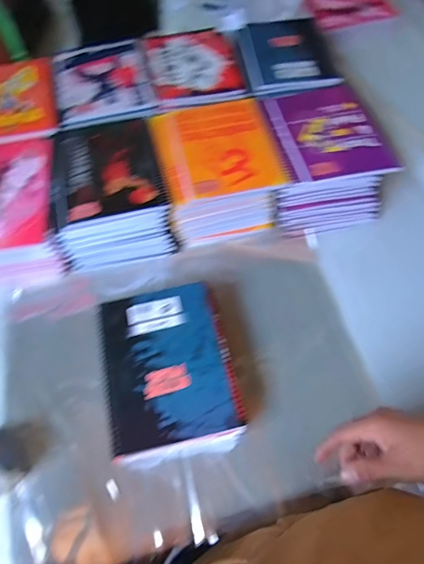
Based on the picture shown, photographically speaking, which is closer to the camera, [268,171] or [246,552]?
[246,552]

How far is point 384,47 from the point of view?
0.854 metres

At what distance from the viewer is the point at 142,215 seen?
0.546 meters

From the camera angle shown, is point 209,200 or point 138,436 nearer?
point 138,436

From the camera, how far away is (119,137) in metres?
0.600

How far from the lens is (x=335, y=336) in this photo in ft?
1.766

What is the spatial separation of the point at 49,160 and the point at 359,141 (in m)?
0.478

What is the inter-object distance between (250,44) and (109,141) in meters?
0.345

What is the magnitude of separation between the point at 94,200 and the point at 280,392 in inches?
14.91

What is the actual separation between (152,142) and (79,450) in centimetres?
45.6

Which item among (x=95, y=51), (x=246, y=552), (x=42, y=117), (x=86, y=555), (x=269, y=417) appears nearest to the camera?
(x=246, y=552)

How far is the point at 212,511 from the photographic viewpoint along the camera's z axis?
444 mm

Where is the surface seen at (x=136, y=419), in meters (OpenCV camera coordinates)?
(-0.087, 0.160, 0.437)

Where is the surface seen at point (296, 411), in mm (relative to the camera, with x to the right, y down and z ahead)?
(119, 182, 528)

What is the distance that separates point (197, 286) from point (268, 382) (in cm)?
17.5

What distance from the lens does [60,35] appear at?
92.5cm

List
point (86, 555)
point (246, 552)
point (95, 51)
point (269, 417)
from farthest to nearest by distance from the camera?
1. point (95, 51)
2. point (269, 417)
3. point (86, 555)
4. point (246, 552)

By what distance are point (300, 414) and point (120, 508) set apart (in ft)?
0.851

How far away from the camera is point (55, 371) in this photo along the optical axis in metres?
0.534

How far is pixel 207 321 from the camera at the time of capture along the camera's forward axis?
0.495m

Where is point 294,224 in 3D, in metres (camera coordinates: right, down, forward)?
(0.134, -0.093, 0.611)

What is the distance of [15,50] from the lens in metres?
0.744
